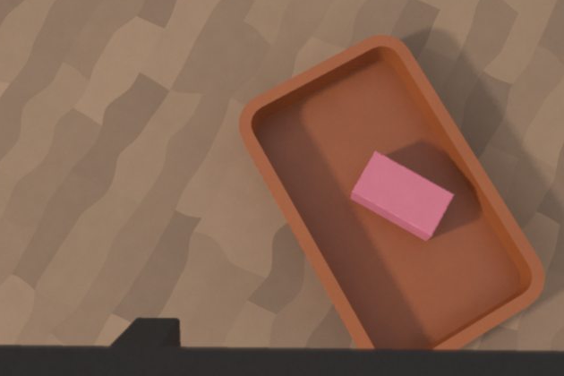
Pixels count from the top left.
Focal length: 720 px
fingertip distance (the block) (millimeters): 196
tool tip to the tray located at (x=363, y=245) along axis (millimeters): 206
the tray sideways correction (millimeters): 9 to the left
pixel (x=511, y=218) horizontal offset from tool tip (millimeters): 60 to the right
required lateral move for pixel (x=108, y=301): left
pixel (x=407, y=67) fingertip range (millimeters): 227
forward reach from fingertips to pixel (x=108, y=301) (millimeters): 192
